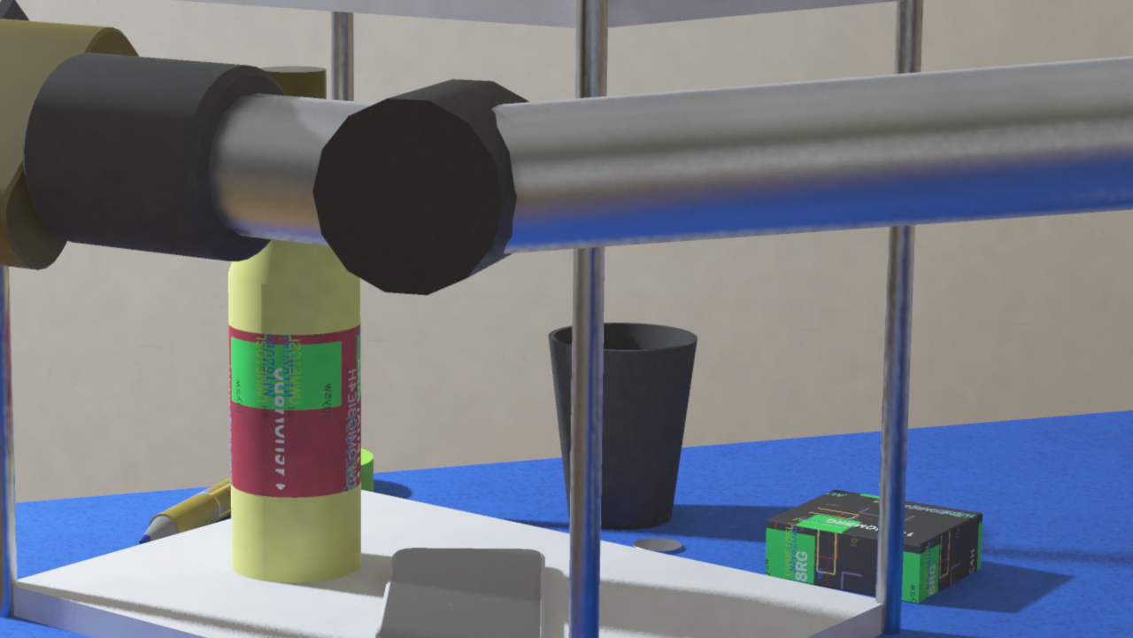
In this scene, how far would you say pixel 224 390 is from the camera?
377.3 centimetres

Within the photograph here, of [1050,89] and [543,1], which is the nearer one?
[1050,89]

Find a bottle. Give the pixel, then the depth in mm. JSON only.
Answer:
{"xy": [295, 403], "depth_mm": 1183}

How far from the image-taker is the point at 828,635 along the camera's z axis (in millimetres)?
1141

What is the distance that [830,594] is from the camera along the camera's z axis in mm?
1191

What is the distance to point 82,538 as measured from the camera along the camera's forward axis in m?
1.32

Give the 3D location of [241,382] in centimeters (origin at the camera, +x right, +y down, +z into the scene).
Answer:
(-14.7, 2.9, 119.1)

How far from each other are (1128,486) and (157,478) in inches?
98.34

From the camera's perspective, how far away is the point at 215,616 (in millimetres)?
1147

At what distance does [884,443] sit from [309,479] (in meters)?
0.26

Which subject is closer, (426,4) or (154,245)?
(154,245)

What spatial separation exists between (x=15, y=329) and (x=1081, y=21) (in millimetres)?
1621

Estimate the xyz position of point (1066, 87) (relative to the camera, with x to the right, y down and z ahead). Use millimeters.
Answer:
(144, -67, 760)

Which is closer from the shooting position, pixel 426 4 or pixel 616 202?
pixel 616 202

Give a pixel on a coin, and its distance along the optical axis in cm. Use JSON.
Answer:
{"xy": [658, 545], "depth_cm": 131.3}

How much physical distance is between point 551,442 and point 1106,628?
2702 millimetres

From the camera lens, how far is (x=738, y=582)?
1207 mm

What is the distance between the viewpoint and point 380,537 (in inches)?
50.26

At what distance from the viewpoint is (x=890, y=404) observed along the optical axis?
1.16 m
